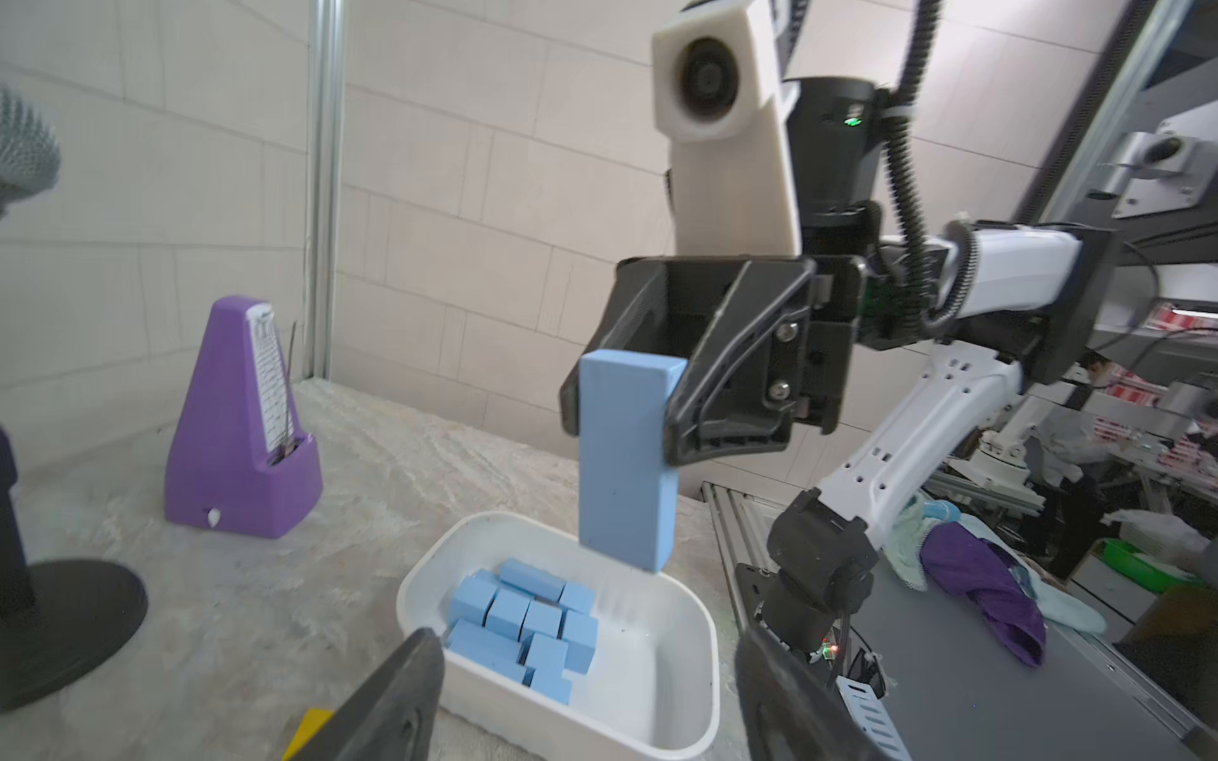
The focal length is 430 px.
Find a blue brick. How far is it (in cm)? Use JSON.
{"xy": [627, 474], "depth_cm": 13.3}
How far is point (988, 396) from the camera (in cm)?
37.1
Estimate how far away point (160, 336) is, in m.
0.496
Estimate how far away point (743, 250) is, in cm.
17.2
